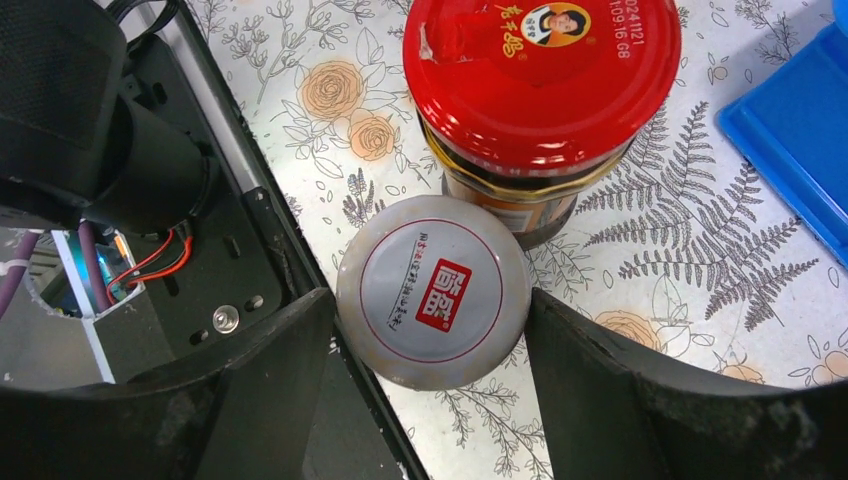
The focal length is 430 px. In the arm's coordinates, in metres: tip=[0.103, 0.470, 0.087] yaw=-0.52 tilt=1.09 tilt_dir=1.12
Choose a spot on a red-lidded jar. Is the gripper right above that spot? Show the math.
Red-lidded jar: pixel (540, 77)
Spot straight below the gripper: (425, 298)
Gap right in the picture ≈ 0.035 m
Gap up in the picture ≈ 0.045 m
Picture right, in the arm's axes = (cos(yaw), sin(yaw)) = (cos(-0.52), sin(-0.52)) = (0.868, -0.497)
Picture up, in the arm's axes = (-sin(yaw), cos(yaw)) = (0.497, 0.868)
Move = gap right · picture right + gap up · picture up = 0.035 · (0.868, -0.497) + 0.045 · (0.497, 0.868) = (0.053, 0.022) m
Target = tip + move = (0.103, 0.470) + (0.053, 0.022) = (0.156, 0.492) m
Distance to move = √(0.053² + 0.022²) = 0.057 m
Lined up (within 0.02 m)? 0.057 ≥ 0.02, so no
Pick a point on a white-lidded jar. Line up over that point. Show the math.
White-lidded jar: pixel (434, 275)
Spot straight below the gripper: (425, 298)
Gap right in the picture ≈ 0.005 m
Gap up in the picture ≈ 0.005 m
Picture right, in the arm's axes = (cos(yaw), sin(yaw)) = (cos(-0.52), sin(-0.52)) = (0.868, -0.497)
Picture up, in the arm's axes = (-sin(yaw), cos(yaw)) = (0.497, 0.868)
Move = gap right · picture right + gap up · picture up = 0.005 · (0.868, -0.497) + 0.005 · (0.497, 0.868) = (0.007, 0.002) m
Target = tip + move = (0.103, 0.470) + (0.007, 0.002) = (0.110, 0.472) m
Distance to move = √(0.007² + 0.002²) = 0.007 m
Lined up already (within 0.02 m)? 0.007 < 0.02, so yes
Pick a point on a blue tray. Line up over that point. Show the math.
Blue tray: pixel (784, 124)
Spot straight below the gripper: (425, 298)
Gap right in the picture ≈ 0.174 m
Gap up in the picture ≈ 0.092 m
Picture right, in the arm's axes = (cos(yaw), sin(yaw)) = (cos(-0.52), sin(-0.52)) = (0.868, -0.497)
Picture up, in the arm's axes = (-sin(yaw), cos(yaw)) = (0.497, 0.868)
Move = gap right · picture right + gap up · picture up = 0.174 · (0.868, -0.497) + 0.092 · (0.497, 0.868) = (0.197, -0.007) m
Target = tip + move = (0.103, 0.470) + (0.197, -0.007) = (0.300, 0.463) m
Distance to move = √(0.197² + (-0.007)²) = 0.197 m
Lined up already (within 0.02 m)? 0.197 ≥ 0.02, so no
